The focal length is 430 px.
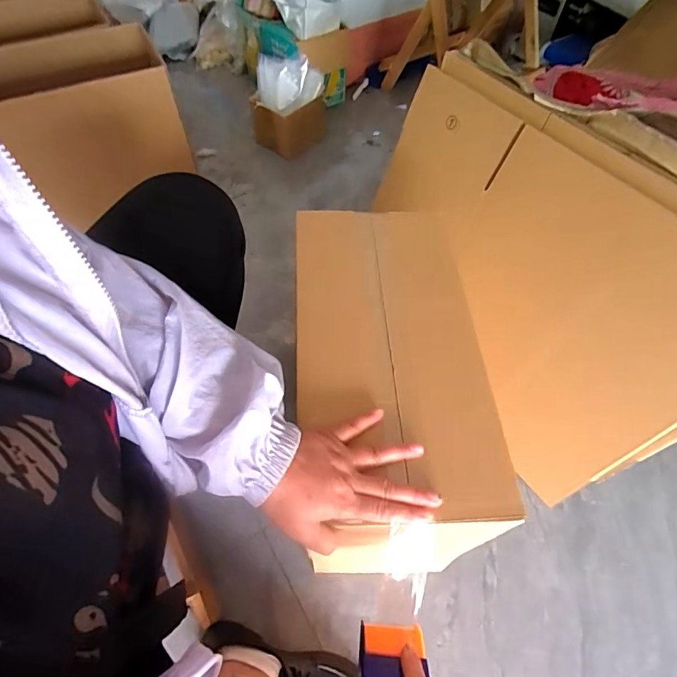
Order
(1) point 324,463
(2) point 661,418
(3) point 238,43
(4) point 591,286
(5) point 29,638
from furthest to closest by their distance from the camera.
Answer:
(3) point 238,43
(4) point 591,286
(2) point 661,418
(1) point 324,463
(5) point 29,638

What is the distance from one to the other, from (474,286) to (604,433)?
318 millimetres

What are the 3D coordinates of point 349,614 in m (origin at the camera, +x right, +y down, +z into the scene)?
(0.017, 0.426, 0.658)

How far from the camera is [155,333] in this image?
329 millimetres

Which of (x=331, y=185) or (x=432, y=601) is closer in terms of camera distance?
(x=432, y=601)

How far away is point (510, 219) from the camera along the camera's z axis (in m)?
0.693

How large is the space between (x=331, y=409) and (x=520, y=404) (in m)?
0.450

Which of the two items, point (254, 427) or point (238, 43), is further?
point (238, 43)

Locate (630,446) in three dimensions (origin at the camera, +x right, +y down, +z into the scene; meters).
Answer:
(0.429, 0.159, 0.626)

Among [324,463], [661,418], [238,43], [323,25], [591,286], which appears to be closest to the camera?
[324,463]

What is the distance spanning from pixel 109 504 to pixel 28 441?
0.060m

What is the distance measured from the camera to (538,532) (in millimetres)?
745

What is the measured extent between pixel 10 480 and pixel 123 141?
2.933ft

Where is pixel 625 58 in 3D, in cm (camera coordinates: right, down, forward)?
(59.2, -57.7, 87.9)

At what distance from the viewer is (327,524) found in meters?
0.386

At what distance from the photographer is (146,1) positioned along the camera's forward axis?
5.296 ft

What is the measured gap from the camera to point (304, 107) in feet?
3.950

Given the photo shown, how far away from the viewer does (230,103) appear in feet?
5.090

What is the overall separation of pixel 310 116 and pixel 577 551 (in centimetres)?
126.0

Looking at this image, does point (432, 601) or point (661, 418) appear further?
point (432, 601)

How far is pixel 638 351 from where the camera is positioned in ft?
2.038

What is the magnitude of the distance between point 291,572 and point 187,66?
5.771 feet

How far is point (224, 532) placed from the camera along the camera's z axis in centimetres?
72.4
